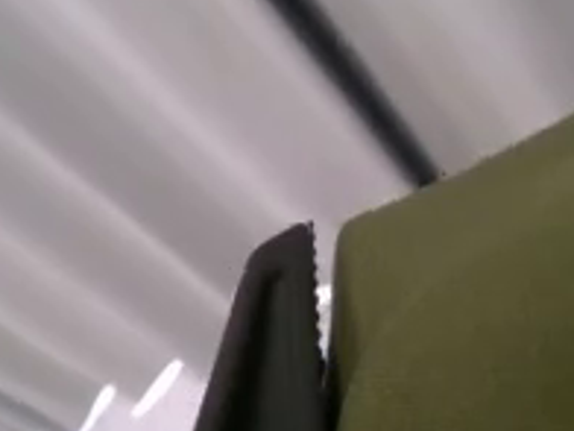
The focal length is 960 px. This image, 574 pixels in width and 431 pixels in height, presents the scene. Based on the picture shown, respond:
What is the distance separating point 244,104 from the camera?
4.426 ft

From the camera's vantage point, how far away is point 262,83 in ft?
4.335

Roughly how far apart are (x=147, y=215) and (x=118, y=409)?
56.2cm

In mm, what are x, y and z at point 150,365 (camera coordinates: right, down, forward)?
(-263, 286, 1778)

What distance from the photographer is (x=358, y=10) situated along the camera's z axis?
4.060 feet

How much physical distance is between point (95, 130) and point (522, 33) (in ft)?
1.990

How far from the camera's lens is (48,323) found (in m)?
1.685

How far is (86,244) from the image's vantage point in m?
1.543

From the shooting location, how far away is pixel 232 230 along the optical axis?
1.525 meters

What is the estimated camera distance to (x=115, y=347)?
5.704 ft

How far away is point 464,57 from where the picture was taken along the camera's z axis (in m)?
1.292

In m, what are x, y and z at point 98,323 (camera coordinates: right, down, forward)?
(-0.345, 0.198, 1.688)

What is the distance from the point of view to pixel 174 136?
138.8cm

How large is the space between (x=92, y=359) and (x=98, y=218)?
1.267 feet

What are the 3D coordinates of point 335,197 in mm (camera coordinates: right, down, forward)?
(71, -25, 1466)
